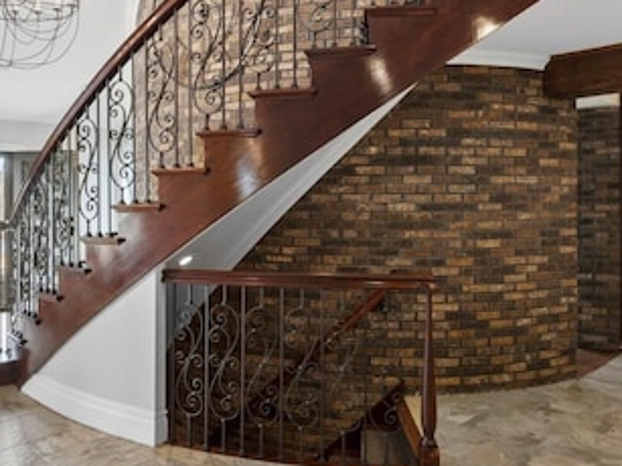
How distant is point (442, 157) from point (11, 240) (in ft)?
12.0

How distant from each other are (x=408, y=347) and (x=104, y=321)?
226 centimetres

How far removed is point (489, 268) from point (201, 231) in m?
2.45

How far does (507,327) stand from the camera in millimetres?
4520

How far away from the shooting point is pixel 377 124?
167 inches

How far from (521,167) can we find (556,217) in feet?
1.82

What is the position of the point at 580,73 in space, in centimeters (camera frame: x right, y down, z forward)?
(209, -125, 435)

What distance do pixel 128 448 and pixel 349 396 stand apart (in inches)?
73.5

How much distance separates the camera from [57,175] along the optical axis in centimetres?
402

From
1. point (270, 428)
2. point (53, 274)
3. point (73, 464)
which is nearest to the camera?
point (73, 464)

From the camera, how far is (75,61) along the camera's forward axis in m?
5.88

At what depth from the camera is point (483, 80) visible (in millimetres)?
4351

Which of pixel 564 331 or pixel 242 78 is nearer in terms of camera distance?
pixel 242 78

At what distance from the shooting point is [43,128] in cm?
734

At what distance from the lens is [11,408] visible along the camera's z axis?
3855 millimetres

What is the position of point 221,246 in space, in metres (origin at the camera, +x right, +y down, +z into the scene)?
(-0.66, 0.09, 4.10)

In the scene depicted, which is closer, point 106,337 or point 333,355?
point 106,337

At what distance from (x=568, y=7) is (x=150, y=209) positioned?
272 cm

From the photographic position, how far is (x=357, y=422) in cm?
452

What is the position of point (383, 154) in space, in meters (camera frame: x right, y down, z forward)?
(0.55, -0.61, 4.27)

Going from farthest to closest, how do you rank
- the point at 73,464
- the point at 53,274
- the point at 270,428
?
the point at 270,428, the point at 53,274, the point at 73,464

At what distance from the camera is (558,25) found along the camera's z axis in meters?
3.66

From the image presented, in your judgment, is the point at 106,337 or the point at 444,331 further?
the point at 444,331
